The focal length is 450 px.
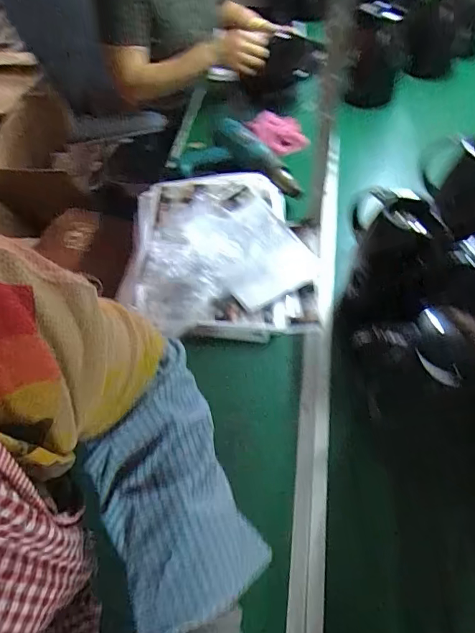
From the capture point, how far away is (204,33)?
1027 mm

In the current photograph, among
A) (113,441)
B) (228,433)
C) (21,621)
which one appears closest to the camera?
(21,621)

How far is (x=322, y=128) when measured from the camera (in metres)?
0.903

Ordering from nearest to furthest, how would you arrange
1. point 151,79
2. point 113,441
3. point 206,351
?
point 113,441, point 206,351, point 151,79

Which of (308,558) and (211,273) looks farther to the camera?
(211,273)

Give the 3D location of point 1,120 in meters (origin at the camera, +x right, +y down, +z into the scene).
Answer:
(-0.897, -0.745, 1.694)

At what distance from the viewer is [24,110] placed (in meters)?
1.563

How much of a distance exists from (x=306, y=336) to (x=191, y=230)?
0.273 meters

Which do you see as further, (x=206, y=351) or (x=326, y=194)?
(x=326, y=194)

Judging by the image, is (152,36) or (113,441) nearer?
(113,441)

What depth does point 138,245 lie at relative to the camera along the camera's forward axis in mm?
738

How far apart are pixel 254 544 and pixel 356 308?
47.9cm

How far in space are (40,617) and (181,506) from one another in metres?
0.107

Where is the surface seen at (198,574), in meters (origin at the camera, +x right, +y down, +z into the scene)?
(-0.026, 0.173, 0.300)

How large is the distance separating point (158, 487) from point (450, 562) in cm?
38.9

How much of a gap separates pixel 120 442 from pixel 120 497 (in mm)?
41

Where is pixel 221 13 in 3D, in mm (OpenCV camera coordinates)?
(-41, -773, 1142)

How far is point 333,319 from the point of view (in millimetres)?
754

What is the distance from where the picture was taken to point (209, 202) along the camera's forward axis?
0.810 m

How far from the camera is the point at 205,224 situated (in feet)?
2.597

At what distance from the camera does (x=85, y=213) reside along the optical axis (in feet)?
4.559

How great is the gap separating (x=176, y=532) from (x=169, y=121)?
1.177 m

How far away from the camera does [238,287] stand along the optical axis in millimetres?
719
